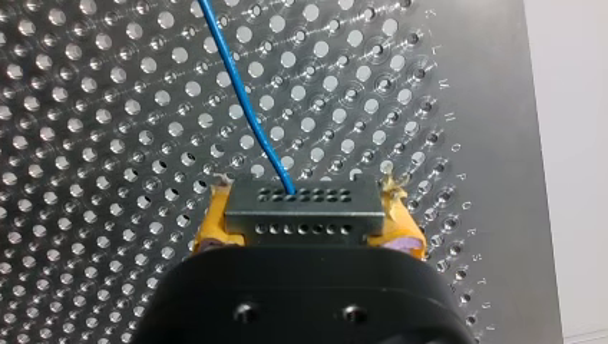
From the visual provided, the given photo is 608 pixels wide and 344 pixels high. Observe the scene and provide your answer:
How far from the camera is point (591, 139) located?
0.267 m

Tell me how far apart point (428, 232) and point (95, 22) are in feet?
0.803

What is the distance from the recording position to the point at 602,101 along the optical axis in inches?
10.22

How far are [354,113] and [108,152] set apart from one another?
0.160 meters

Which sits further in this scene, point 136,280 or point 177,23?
point 136,280

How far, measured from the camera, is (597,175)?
276 mm

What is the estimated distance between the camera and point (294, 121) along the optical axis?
0.875ft

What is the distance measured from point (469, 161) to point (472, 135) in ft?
0.055

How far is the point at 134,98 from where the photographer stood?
0.265 m

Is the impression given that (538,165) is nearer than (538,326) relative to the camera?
Yes

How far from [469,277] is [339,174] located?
0.393ft

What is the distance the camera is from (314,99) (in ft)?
0.858

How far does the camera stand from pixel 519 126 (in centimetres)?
26.3

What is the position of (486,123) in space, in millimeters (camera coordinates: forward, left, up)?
(263, -112, 32)

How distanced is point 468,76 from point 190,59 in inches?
6.49

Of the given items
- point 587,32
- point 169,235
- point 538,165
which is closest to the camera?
point 587,32

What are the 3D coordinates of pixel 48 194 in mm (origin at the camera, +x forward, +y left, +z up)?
(290, 171, -12)

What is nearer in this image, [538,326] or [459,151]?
[459,151]

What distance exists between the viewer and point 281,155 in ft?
0.902

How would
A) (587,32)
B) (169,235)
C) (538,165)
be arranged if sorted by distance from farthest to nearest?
1. (169,235)
2. (538,165)
3. (587,32)

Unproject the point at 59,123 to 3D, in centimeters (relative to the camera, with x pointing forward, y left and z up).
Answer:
(27.2, 15.4, 3.3)

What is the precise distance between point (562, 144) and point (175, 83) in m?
0.242

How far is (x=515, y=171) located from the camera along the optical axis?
27.3 centimetres
